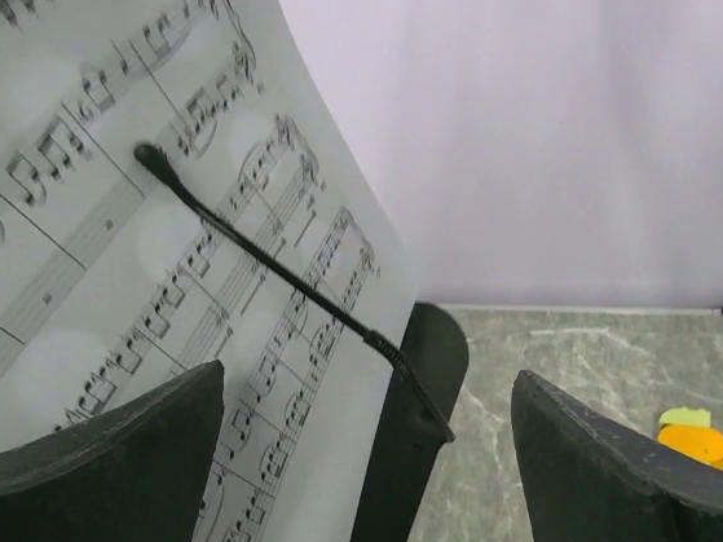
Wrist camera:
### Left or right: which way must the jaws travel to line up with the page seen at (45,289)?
Left, as far as I can tell.

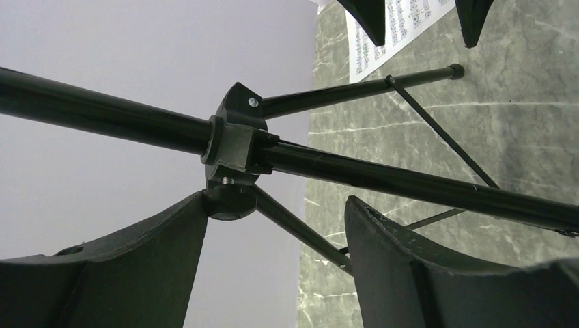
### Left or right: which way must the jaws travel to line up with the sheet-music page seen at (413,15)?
Right, as far as I can tell.

